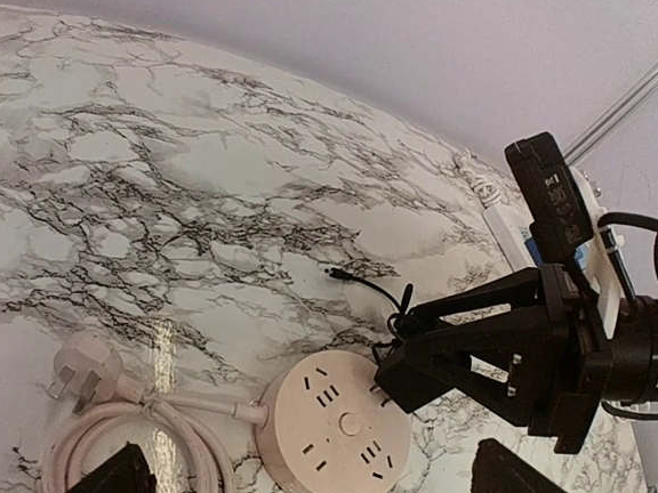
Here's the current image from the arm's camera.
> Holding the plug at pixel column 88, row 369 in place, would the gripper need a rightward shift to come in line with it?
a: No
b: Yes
a
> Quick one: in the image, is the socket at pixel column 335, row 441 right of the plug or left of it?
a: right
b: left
a
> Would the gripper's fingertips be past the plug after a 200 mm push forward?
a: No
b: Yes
b
